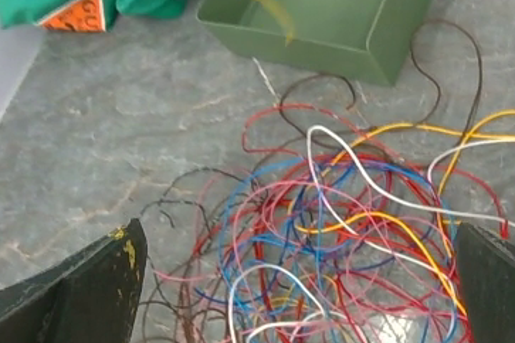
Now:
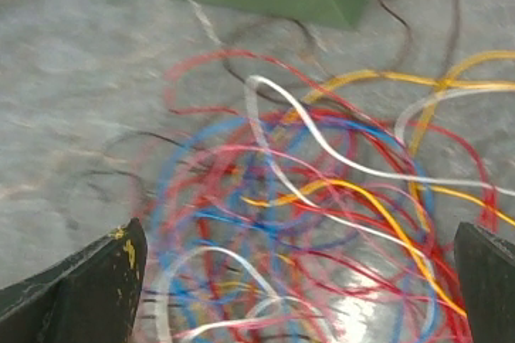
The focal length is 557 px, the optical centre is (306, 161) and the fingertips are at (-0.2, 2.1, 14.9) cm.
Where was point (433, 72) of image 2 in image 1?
[458, 125]
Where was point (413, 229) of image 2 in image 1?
[440, 256]
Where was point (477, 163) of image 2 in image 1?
[495, 202]
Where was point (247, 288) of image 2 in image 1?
[295, 303]
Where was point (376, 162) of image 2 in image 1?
[410, 199]
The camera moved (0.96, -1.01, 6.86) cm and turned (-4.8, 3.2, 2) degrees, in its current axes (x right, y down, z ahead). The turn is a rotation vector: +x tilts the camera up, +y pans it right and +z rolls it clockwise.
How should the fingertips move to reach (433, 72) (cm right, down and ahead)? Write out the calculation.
Same point in image 1: (458, 125)
Lens distortion: small
Without the rotation = (458, 125) rotated by (4.8, -3.2, -2) degrees = (424, 74)
Shift in x = 424 - 433 = -9 px, too small to triangulate
Depth ≈ 36.6 cm
Right of the camera = (x - centre x) × depth / focal length = (433 - 306) × 36.6 / 557 = 8.3 cm
Down from the camera = (y - centre y) × depth / focal length = (72 - 161) × 36.6 / 557 = -5.8 cm
From the fingertips = (right, down, depth) - fingertips = (8.3, -5.8, 36.6) - (-0.2, 2.1, 14.9) = (8.5, -7.9, 21.7) cm
Between the fingers? no
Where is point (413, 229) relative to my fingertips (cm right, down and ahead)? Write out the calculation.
Same point in image 1: (440, 256)
Lens distortion: small
Without the rotation = (440, 256) rotated by (4.8, -3.2, -2) degrees = (409, 204)
Shift in y = 204 - 229 = -25 px
Pixels from centre = 204 - 161 = 43 px
Depth = (focal length × move down - pixels from centre × move ahead) / shift = (557 × (-1.01) - 43 × 6.86) / (-25) = (-562.57 - 294.98) / (-25) = -857.55 / (-25) = 34.3 cm
Right of the camera = (x - centre x) × depth / focal length = (413 - 306) × 34.3 / 557 = 6.6 cm
Down from the camera = (y - centre y) × depth / focal length = (229 - 161) × 34.3 / 557 = 4.2 cm
From the fingertips = (right, down, depth) - fingertips = (6.6, 4.2, 34.3) - (-0.2, 2.1, 14.9) = (6.8, 2.1, 19.4) cm
Between the fingers? no
